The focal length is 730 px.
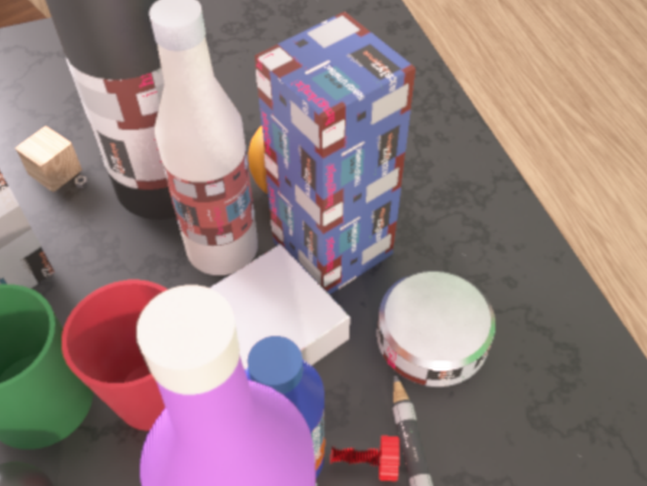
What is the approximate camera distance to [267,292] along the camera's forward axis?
0.549m

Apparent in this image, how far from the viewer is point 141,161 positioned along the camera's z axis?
57.7 centimetres

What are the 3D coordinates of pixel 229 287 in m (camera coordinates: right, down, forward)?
(-0.071, 0.033, 0.552)

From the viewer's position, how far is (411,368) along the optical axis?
1.715 feet

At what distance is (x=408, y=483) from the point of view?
19.54 inches

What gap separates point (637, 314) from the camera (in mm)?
1443

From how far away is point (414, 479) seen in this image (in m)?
0.485

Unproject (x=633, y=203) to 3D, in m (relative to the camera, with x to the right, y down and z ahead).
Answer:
(0.677, -0.087, 1.613)

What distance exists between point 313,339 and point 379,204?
110 millimetres

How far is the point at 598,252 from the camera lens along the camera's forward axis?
1534 mm

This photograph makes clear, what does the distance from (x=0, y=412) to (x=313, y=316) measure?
0.219 metres

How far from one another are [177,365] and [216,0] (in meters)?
0.680

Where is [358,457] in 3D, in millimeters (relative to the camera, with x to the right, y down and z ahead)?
(23, 145, 489)

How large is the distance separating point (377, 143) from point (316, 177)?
4.6 centimetres

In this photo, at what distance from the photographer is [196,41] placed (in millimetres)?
438

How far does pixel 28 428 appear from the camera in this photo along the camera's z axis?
1.595 ft
